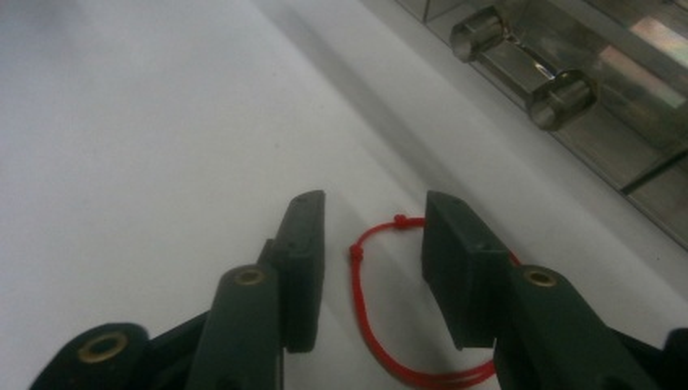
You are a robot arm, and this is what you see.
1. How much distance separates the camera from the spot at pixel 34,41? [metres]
0.154
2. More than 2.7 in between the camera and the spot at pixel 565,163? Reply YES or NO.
YES
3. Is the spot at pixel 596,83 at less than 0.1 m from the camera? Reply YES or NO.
YES
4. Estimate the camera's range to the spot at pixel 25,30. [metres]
0.157
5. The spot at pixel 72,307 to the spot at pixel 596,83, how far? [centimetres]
15.0
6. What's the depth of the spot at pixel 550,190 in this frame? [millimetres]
123
